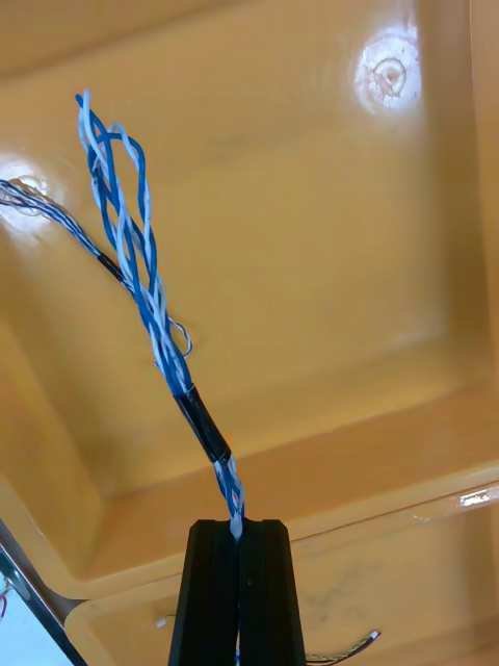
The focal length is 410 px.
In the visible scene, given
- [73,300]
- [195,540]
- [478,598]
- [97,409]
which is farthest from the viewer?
[478,598]

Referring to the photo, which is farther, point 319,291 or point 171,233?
point 319,291

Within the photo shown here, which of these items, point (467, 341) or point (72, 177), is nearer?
point (72, 177)

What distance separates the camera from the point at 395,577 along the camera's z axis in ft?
1.182

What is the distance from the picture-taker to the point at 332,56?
21.5cm

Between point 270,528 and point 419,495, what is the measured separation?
0.592 ft

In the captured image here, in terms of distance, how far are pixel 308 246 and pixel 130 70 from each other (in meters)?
0.134

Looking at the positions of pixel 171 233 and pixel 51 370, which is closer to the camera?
pixel 171 233

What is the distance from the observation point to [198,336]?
10.40 inches

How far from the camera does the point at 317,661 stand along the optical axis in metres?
0.392

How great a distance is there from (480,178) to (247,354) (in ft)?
0.583

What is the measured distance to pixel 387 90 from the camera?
223 mm

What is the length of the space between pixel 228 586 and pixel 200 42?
0.237 m

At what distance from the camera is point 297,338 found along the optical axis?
0.271m

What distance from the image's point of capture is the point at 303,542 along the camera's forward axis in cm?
25.0

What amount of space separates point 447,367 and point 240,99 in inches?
8.71

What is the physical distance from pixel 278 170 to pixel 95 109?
0.103 metres

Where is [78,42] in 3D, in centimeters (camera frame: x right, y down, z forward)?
(-8.1, -14.5, 20.3)

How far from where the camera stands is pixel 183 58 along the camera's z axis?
210 mm

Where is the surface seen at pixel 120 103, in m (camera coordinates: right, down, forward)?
(-0.064, -0.121, 0.214)

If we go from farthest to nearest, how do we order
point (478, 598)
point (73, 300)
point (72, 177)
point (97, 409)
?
point (478, 598)
point (97, 409)
point (73, 300)
point (72, 177)

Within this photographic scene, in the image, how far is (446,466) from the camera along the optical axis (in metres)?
0.247

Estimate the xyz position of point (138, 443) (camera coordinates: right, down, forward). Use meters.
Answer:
(-0.072, 0.079, 0.290)
